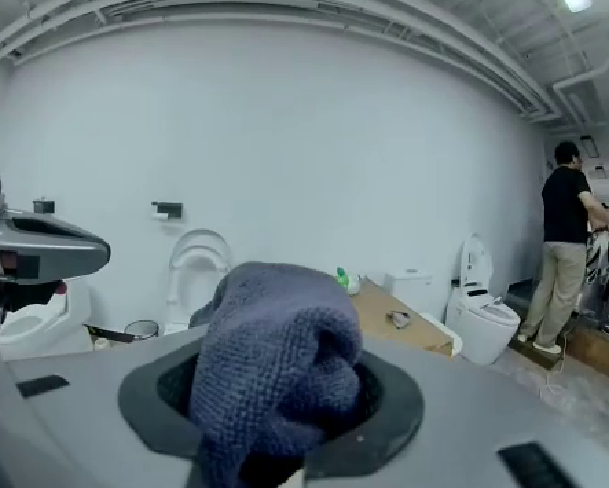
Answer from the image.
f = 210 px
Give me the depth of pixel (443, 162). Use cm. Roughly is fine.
147 cm from the camera.
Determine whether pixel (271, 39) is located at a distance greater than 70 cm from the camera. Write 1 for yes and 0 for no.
1
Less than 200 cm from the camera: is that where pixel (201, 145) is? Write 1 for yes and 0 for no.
1
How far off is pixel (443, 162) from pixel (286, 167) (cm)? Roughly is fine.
127 cm
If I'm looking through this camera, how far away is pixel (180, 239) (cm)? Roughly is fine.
It's about 95 cm away.
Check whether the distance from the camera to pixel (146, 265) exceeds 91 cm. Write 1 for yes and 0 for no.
1
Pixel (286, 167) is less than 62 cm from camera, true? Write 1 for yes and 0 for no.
0
